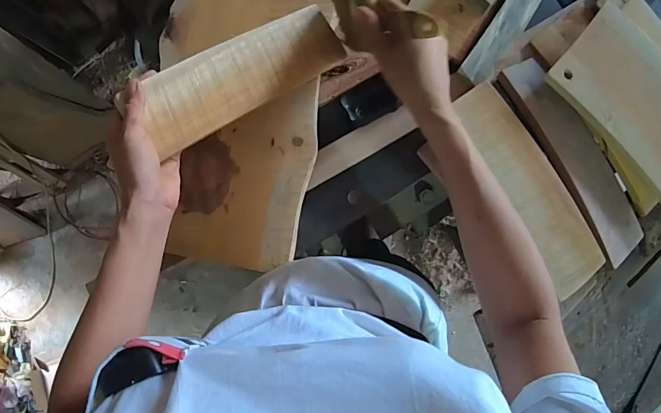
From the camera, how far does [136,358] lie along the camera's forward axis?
21.0 cm

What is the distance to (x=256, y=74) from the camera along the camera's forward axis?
42.1cm

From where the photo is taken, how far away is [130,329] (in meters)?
0.328

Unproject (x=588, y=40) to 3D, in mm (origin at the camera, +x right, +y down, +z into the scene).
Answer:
(343, -198, 428)

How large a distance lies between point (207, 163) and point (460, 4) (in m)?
0.393

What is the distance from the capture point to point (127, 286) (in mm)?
328

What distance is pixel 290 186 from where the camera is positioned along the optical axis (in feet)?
1.593

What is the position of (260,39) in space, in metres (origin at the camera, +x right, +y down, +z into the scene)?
(-0.070, -0.182, 0.426)

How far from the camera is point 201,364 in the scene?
8.20 inches

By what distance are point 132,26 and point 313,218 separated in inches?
25.39

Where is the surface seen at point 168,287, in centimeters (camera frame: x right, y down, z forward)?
(-54.7, 28.1, 134.4)

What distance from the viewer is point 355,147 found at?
508 mm

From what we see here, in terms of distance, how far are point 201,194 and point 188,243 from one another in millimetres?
65

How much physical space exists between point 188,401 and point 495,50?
1.668 feet

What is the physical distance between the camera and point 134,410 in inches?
7.24

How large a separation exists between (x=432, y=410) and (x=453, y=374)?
0.079 feet

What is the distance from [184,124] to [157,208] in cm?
8.8

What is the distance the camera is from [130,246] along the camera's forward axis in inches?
13.01
